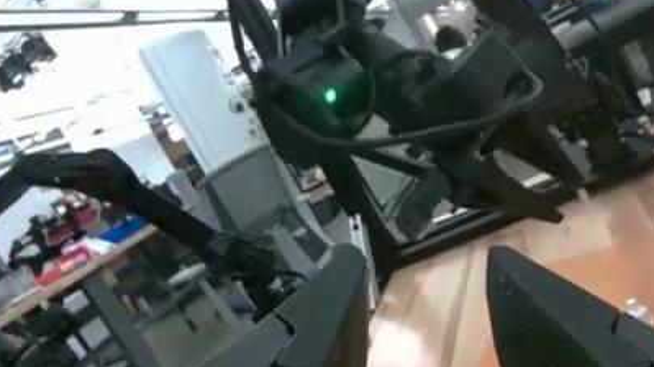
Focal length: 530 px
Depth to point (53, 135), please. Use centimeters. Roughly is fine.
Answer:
471 cm
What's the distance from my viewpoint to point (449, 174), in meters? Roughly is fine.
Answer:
0.35 m
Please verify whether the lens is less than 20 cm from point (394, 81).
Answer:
no
